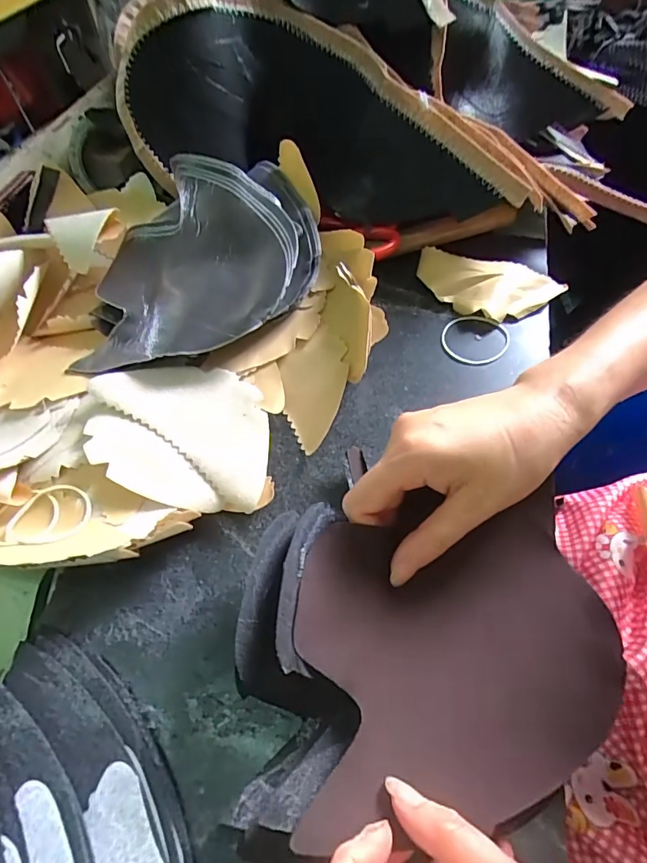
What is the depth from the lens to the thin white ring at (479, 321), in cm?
38.3
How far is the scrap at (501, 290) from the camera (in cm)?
40.5
